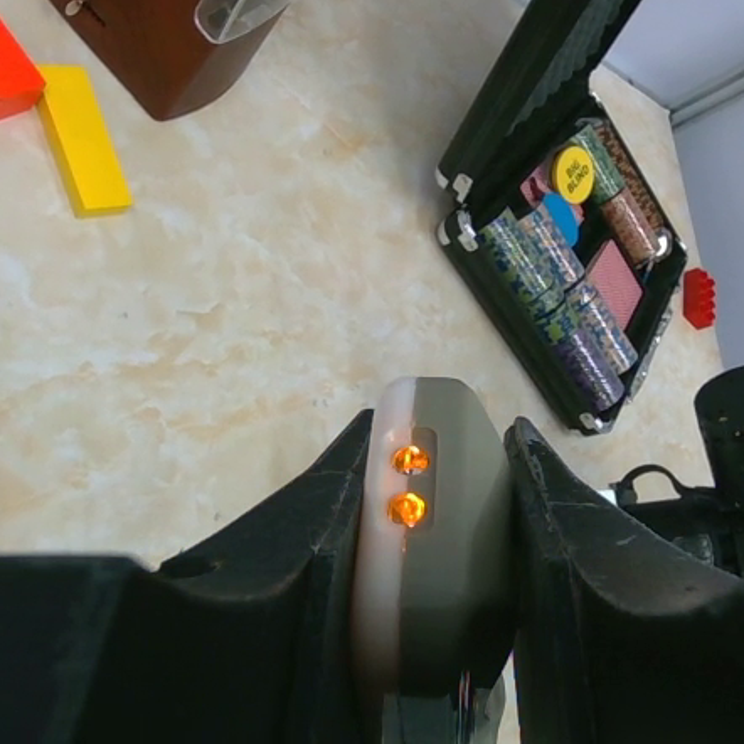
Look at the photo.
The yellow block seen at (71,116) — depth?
Around 35.3 centimeters
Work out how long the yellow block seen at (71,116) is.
Around 7.7 centimeters
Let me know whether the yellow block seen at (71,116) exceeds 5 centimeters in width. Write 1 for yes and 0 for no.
0
